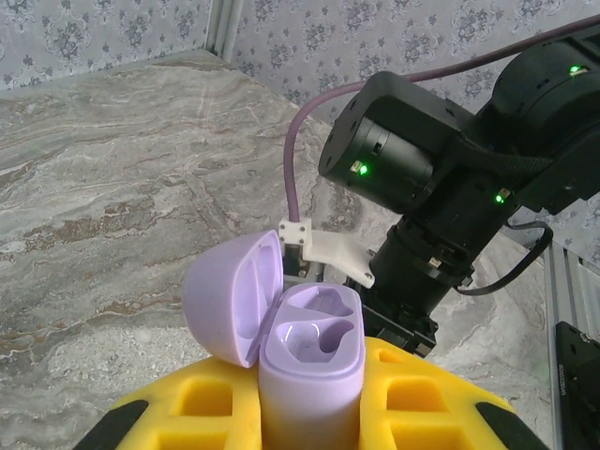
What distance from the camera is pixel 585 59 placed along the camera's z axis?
183mm

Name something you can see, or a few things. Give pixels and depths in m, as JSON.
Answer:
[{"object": "lilac charging case", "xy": [311, 361], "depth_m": 0.070}]

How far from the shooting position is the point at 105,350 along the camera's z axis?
10.95 inches

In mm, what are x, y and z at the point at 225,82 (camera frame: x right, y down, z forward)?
(-137, -247, 636)

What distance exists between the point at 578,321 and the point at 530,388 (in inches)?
7.52

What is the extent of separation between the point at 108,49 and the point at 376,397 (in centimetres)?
65.0

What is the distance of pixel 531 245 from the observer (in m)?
0.674

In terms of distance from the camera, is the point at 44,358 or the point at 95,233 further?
the point at 95,233

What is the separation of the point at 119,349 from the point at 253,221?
0.196 metres

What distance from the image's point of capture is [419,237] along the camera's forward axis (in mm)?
240

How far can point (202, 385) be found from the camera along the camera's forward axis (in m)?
0.069

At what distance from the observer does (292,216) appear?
0.845 feet

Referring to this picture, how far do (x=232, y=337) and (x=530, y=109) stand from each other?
0.193m

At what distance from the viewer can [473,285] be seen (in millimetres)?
490

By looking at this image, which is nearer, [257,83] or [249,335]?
[249,335]

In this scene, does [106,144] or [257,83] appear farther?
[257,83]

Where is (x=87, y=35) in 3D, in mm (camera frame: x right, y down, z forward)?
(-305, -268, 511)

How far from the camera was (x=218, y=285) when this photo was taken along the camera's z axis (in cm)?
6.6
